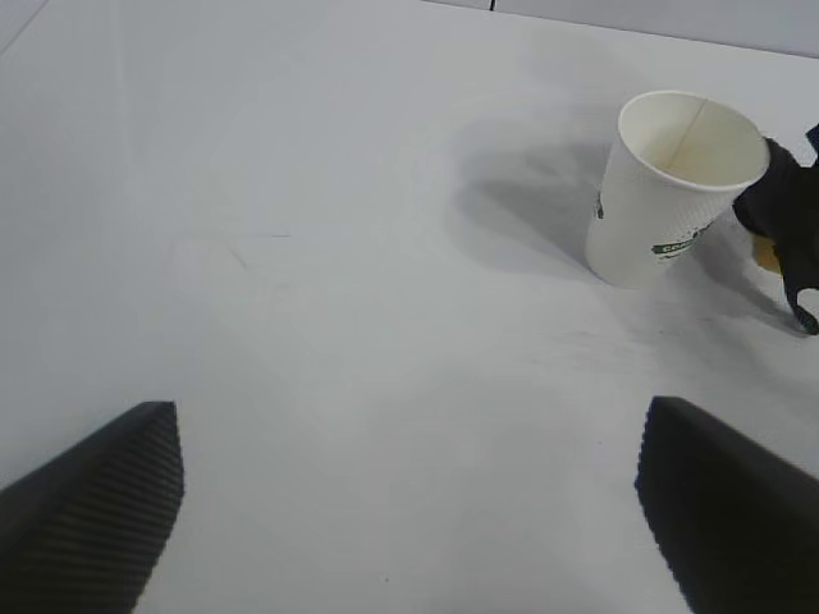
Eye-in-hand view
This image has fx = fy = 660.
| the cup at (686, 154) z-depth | 45.1 cm |
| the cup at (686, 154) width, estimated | 7.8 cm |
